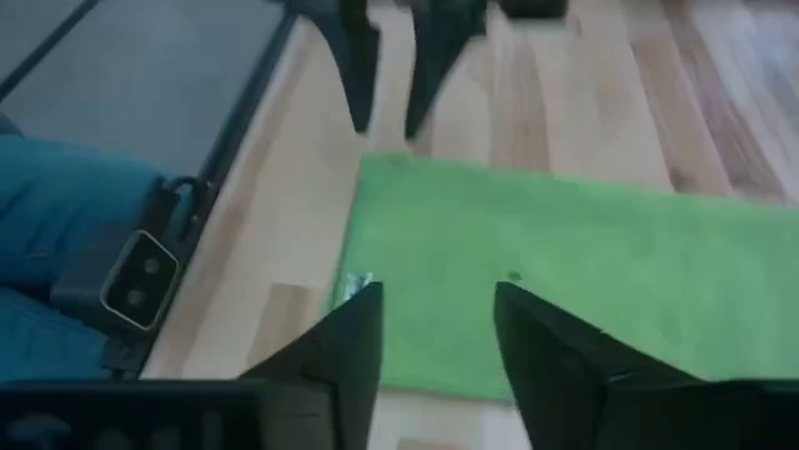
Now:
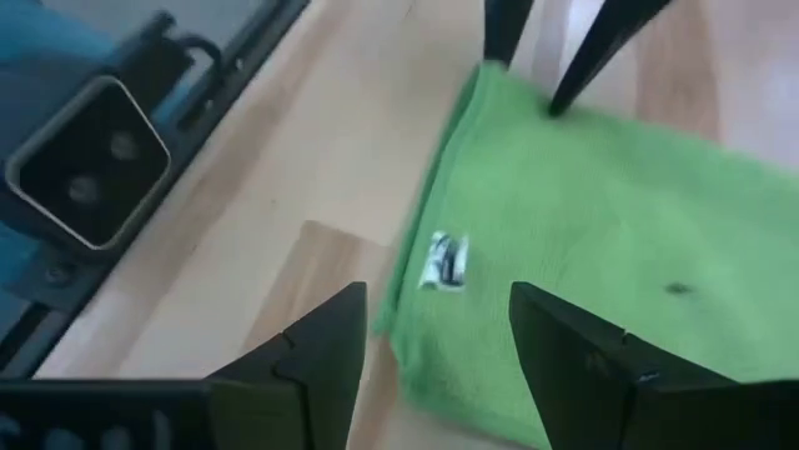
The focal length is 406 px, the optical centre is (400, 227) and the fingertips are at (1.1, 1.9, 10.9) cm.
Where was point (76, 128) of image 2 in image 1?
[127, 264]
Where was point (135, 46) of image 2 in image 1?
[146, 204]
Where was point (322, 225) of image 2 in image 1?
[282, 284]
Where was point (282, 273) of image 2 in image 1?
[261, 321]
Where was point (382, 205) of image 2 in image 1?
[317, 263]
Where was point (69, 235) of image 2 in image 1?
[132, 325]
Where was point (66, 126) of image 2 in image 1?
[123, 265]
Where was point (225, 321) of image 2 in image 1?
[230, 359]
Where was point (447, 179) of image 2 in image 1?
[356, 234]
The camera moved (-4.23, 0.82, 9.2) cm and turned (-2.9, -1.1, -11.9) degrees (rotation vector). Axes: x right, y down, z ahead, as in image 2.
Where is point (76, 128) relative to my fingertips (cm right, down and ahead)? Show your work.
In image 1: (127, 264)
Lens distortion: small
Corrected for the turn = (127, 264) rotated by (2.9, 1.1, 11.9) degrees = (138, 188)
Disparity in x = 138 − 76 = 62 px
Pixels from centre = 138 − 400 = -262 px
Depth = (focal length × move right − pixels from centre × move ahead) / disparity = (406 × (-4.23) − (-262) × 9.2) / 62 = (-1717.38 − (-2410.4)) / 62 = 693.02 / 62 = 11.2 cm
Right of the camera = (x − centre x) × depth / focal length = (76 − 400) × 11.2 / 406 = -8.9 cm
Down from the camera = (y − centre y) × depth / focal length = (128 − 227) × 11.2 / 406 = -2.7 cm
Offset = (right, down, depth) − fingertips = (-8.9, -2.7, 11.2) − (1.1, 1.9, 10.9) = (-10.0, -4.6, 0.3) cm
Between the fingers? no
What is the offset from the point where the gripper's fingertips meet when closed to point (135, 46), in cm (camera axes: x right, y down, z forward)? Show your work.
In image 1: (146, 204)
Lens distortion: small
Corrected for the turn = (146, 204) rotated by (2.9, 1.1, 11.9) degrees = (167, 133)
Disparity in y = 133 − 46 = 87 px
Pixels from centre = 133 − 227 = -94 px
Depth = (focal length × move down − pixels from centre × move ahead) / disparity = (406 × 0.82 − (-94) × 9.2) / 87 = (332.92 − (-864.8)) / 87 = 1197.72 / 87 = 13.8 cm
Right of the camera ≈ -9.2 cm
Down from the camera ≈ -6.2 cm
Offset = (right, down, depth) − fingertips = (-9.2, -6.2, 13.8) − (1.1, 1.9, 10.9) = (-10.3, -8.1, 2.9) cm
Between the fingers? no
